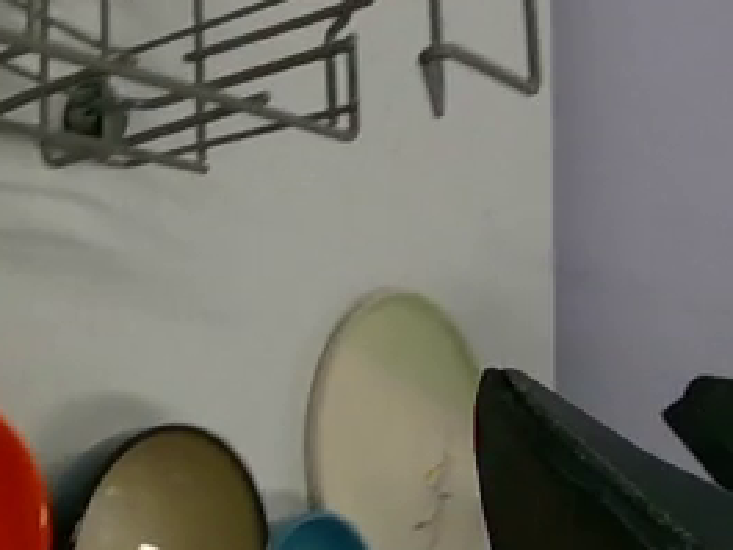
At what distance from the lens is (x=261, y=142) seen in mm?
641

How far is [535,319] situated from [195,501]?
486 millimetres

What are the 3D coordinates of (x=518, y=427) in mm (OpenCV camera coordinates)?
(18, 18, 130)

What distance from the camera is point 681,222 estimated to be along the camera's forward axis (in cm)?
96.6

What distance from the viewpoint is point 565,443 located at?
11.4 centimetres

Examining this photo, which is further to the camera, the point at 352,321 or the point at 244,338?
the point at 352,321

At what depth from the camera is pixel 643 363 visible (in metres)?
0.960

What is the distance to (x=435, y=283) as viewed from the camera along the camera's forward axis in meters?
0.794

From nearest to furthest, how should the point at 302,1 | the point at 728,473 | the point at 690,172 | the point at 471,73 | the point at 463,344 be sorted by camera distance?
the point at 728,473, the point at 302,1, the point at 463,344, the point at 471,73, the point at 690,172

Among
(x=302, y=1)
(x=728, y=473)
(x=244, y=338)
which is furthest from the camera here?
(x=302, y=1)

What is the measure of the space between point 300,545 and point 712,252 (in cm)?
50.2

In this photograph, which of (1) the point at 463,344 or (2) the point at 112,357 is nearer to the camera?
(2) the point at 112,357

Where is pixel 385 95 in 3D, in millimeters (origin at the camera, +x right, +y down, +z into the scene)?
(12, -126, 761)

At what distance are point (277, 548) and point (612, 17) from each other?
26.25 inches

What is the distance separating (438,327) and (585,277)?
0.902 feet

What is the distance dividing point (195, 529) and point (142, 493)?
0.032 metres

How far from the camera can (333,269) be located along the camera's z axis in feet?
2.261

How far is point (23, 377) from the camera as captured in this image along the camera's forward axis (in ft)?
1.577

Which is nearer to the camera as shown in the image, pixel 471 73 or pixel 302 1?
pixel 302 1

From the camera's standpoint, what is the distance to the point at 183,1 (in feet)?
1.955

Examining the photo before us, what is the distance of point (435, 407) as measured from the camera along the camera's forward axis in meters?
0.763

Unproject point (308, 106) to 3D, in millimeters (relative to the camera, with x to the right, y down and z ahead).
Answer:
(-37, -106, 681)

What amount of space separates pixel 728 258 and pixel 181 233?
0.539 meters
